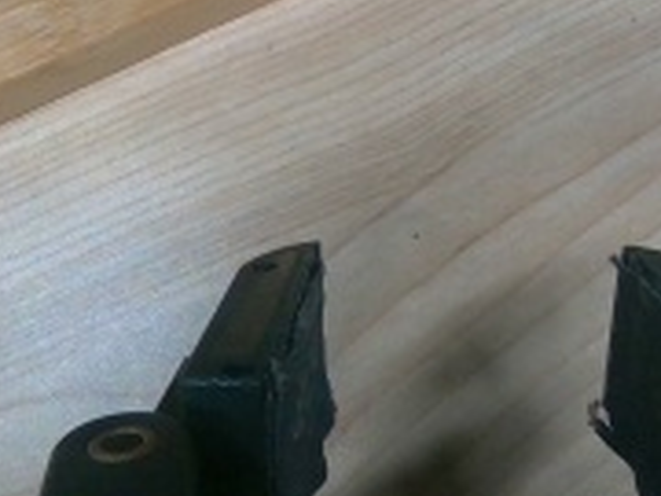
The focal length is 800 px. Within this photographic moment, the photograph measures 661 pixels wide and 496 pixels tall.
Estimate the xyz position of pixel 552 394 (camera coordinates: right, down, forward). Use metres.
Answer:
(0.035, 0.023, 0.122)

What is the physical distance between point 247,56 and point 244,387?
0.300 feet

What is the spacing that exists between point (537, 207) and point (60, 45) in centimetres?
8.7

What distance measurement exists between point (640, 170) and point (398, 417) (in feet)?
0.192

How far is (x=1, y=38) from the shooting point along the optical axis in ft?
0.477

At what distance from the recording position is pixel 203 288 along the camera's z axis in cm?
13.6

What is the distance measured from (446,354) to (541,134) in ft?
0.140

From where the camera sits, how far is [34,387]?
0.441 ft

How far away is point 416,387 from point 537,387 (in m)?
0.019

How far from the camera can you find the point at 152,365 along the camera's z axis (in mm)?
133

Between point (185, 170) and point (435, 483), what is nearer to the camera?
point (435, 483)

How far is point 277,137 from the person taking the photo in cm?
14.4

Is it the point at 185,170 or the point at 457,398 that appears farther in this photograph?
the point at 185,170

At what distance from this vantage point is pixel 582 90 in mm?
139

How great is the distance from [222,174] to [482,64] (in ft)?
0.166

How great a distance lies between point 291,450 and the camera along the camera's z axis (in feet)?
0.265

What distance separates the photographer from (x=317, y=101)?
0.478 ft

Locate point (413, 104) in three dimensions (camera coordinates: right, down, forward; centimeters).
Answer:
(1.5, -2.5, 14.3)

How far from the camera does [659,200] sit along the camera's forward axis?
0.429 feet

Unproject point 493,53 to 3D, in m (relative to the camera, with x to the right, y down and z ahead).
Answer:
(0.030, -0.035, 0.144)
